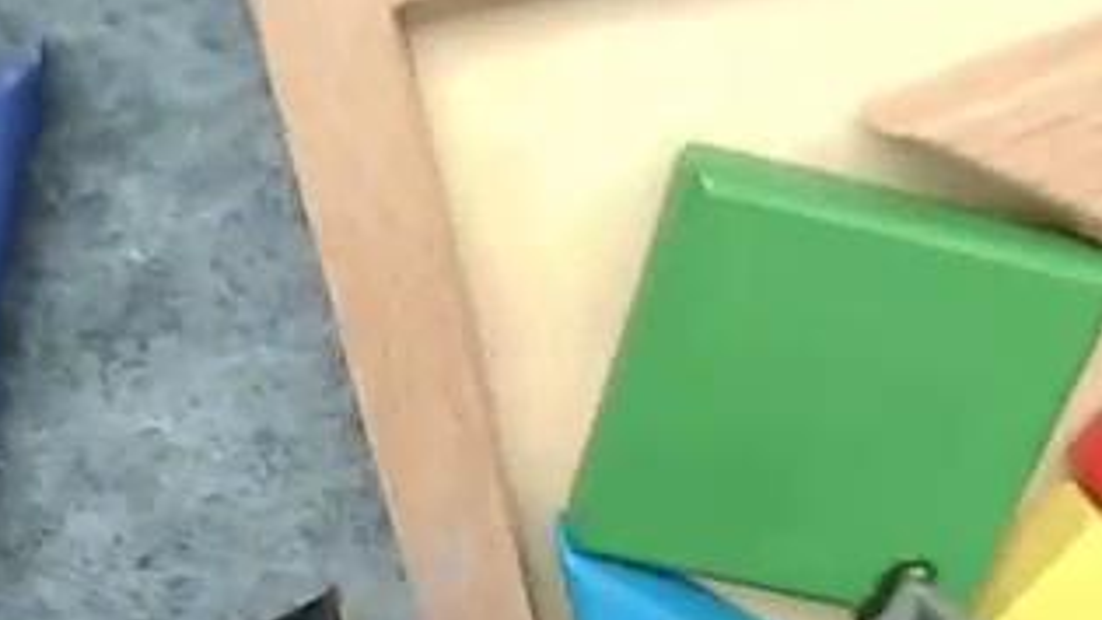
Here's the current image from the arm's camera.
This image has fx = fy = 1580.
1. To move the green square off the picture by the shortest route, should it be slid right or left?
right
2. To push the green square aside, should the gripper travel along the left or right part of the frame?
right
